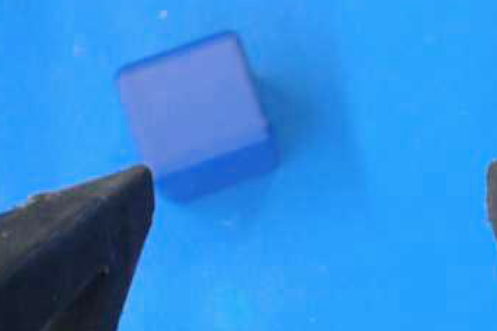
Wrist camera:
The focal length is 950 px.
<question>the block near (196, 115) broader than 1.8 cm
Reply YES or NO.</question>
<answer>YES</answer>
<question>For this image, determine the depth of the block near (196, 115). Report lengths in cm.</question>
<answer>around 27.7 cm</answer>
